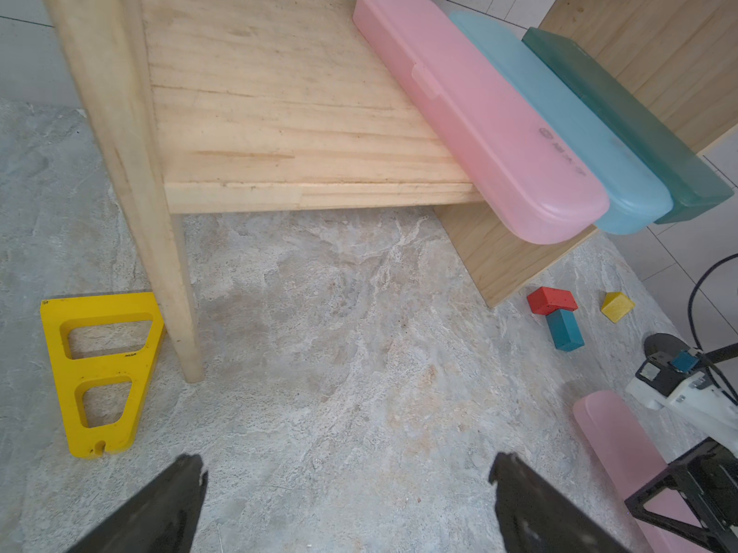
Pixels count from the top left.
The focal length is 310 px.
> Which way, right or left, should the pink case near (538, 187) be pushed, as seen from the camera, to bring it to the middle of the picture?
left
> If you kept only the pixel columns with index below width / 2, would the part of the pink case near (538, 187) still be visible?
no
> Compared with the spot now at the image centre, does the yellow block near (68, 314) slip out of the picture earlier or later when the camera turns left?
later
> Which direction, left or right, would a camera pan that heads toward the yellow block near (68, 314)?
left
